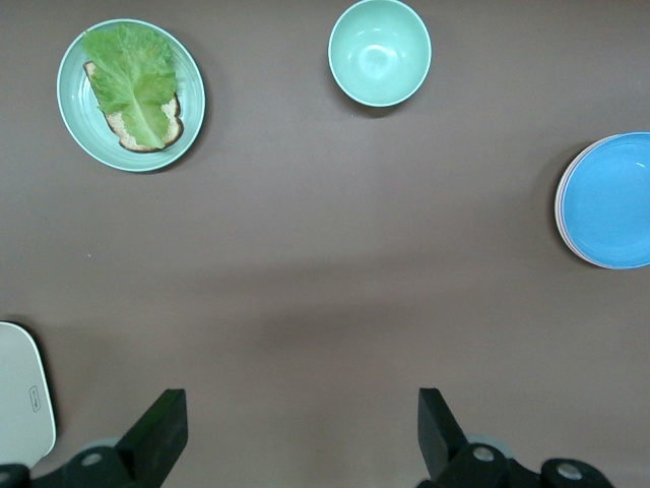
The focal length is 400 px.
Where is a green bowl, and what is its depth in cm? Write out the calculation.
Position in the image: (381, 52)
Endpoints: (327, 53), (431, 53)
Apparent size = 431 - 327 = 104 px
Real size ≈ 13.8 cm
Distance from the camera = focal length * real size / apparent size = 400 * 13.8 / 104 = 53.1 cm
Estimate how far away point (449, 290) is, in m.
0.62
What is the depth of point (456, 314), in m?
0.62
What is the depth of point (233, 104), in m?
0.56
